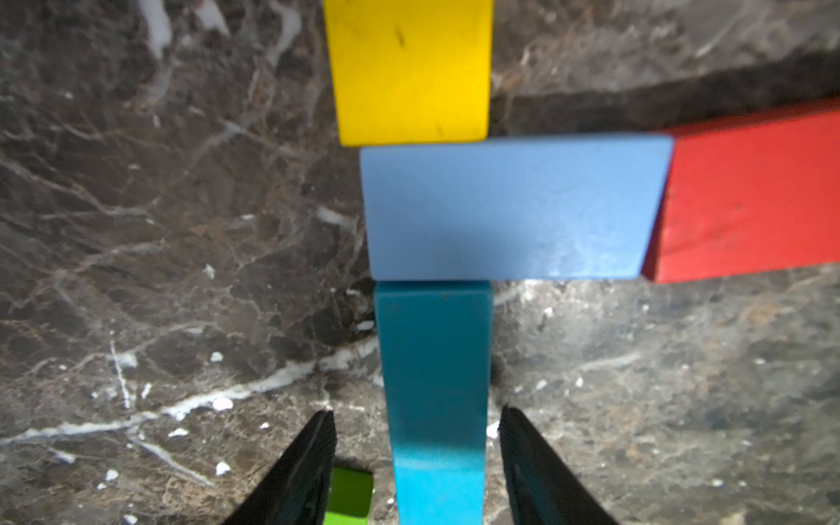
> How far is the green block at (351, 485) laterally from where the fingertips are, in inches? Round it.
1 inch left
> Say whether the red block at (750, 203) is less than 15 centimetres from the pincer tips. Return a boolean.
true
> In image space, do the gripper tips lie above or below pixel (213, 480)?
above
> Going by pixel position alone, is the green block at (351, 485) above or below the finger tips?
below
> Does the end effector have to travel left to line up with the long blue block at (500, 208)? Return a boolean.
false
